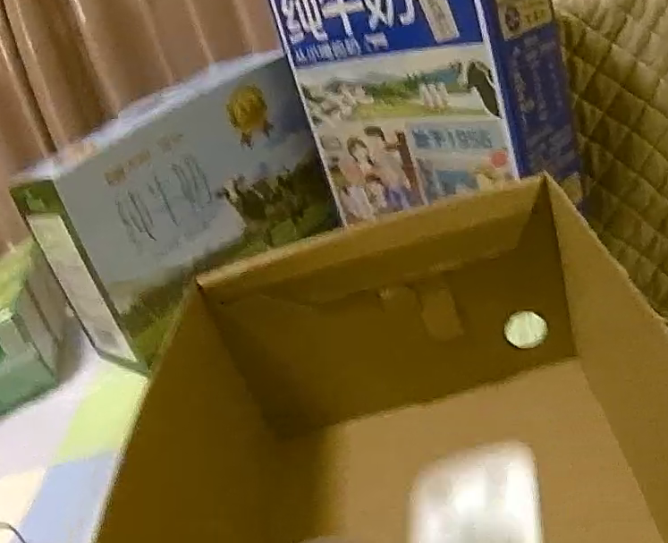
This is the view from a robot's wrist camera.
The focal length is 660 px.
<question>Compare the depth of the open brown cardboard box at 664,363 and pixel 611,517; which is closer to the camera?</question>
<answer>The open brown cardboard box at 664,363.</answer>
<question>Quick one: pixel 406,325 or pixel 40,104, which is farther out from the camera?</question>
<answer>Pixel 40,104.</answer>
<question>Does pixel 446,182 appear closer to the camera than pixel 334,378 in this picture? Write 1 for yes and 0 for no.</question>
<answer>0</answer>
<question>what is distance of pixel 643,315 to the camera</question>
<answer>225 mm.</answer>
<question>What's the distance from my viewpoint to pixel 465,182?</question>
<answer>532 mm.</answer>
